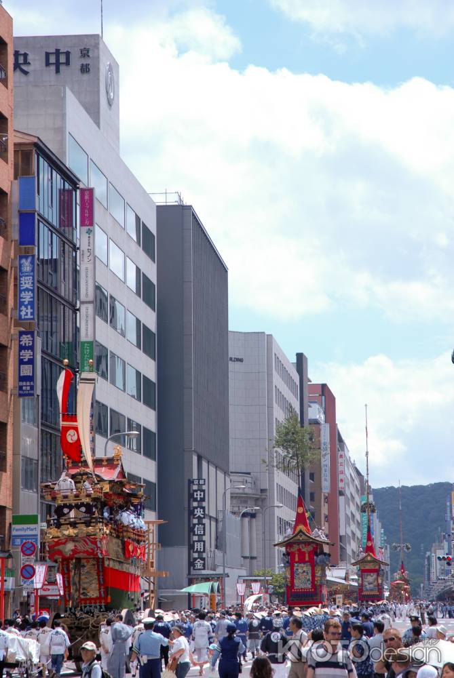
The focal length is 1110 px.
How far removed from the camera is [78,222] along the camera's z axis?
5828cm

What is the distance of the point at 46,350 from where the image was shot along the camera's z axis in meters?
52.9

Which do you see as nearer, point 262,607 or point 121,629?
point 121,629

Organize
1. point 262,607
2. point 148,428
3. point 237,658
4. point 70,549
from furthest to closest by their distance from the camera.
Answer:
1. point 148,428
2. point 262,607
3. point 70,549
4. point 237,658

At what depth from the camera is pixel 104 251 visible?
6444 cm

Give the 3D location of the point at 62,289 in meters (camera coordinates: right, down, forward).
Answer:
(-8.29, -2.52, 55.78)

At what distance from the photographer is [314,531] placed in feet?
195

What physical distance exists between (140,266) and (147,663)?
55.5 meters

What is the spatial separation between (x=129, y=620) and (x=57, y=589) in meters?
16.2

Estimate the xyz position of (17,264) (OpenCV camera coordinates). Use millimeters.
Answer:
(-9065, -3212, 47781)

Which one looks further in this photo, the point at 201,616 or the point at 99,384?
the point at 99,384

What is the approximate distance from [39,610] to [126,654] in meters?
26.1

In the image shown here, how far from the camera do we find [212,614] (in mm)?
49125

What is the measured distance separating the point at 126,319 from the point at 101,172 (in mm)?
10091

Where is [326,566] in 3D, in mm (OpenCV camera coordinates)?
(5070, 11651, 56562)

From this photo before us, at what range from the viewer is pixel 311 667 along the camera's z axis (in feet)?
45.1

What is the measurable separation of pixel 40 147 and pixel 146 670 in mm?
35371

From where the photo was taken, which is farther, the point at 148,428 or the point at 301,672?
the point at 148,428

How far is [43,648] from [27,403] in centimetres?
2340

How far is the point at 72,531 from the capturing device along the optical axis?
26.3 meters

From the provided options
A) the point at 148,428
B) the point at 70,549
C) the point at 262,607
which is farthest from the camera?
the point at 148,428

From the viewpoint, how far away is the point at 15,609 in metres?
45.5

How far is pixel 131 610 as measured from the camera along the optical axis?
28.8m
